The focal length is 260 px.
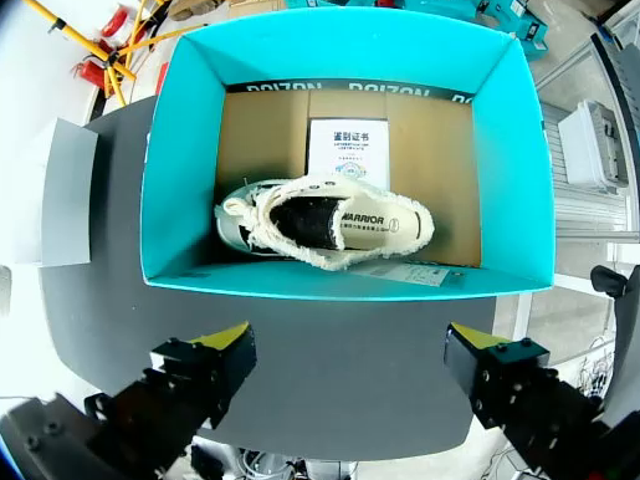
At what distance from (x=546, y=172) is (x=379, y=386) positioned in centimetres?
36.2

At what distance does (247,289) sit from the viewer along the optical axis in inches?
8.14

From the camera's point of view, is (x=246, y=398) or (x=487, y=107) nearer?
(x=487, y=107)

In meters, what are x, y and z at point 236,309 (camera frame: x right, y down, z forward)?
(-0.126, 0.101, 0.368)

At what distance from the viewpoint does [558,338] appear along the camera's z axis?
85.8 centimetres

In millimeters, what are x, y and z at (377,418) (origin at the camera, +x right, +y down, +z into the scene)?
(84, 293, 348)

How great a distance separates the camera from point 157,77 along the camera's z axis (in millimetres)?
1134

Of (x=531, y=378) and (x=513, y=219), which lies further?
(x=513, y=219)

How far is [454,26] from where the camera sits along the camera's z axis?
188 mm

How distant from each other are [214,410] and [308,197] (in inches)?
9.60

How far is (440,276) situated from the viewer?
23.8 cm

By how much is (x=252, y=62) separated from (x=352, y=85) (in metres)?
0.145

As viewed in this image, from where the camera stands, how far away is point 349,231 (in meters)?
0.315

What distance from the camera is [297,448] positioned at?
0.366 meters

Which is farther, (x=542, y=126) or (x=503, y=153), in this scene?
(x=503, y=153)

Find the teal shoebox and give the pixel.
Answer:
(170, 178)

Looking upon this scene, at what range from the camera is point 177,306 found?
15.00 inches

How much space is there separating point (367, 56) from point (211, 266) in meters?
0.328
